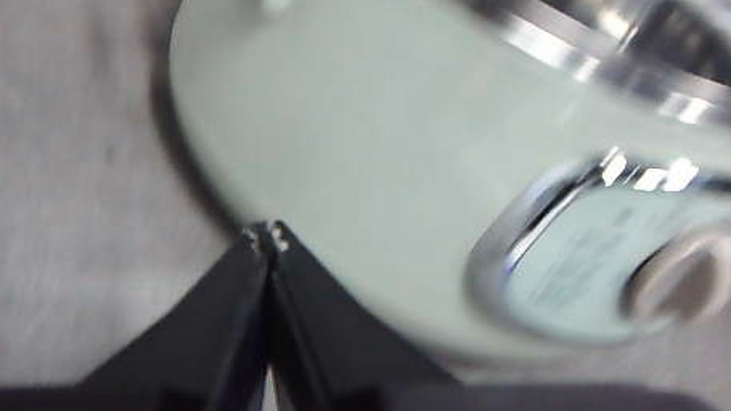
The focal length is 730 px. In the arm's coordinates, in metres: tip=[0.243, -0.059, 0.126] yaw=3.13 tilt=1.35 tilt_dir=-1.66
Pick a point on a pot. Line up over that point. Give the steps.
Pot: pixel (457, 61)
Going straight down, the gripper lands: below the image
Offset right in the image: about 0.054 m
Offset up in the image: about 0.083 m
Image right, in the arm's axes = (cos(yaw), sin(yaw)) = (cos(3.13), sin(3.13)) = (-1.000, 0.012)
Image up, in the arm's axes = (-sin(yaw), cos(yaw)) = (-0.012, -1.000)
Move = offset right * image right + offset up * image up = 0.054 * (-1.000, 0.012) + 0.083 * (-0.012, -1.000) = (-0.055, -0.082) m
Target = tip + move = (0.243, -0.059) + (-0.055, -0.082) = (0.188, -0.141) m
Distance to move = sqrt((-0.055)^2 + (-0.082)^2) = 0.099 m
Already lined up (within 0.02 m)? 0.099 >= 0.02, so no
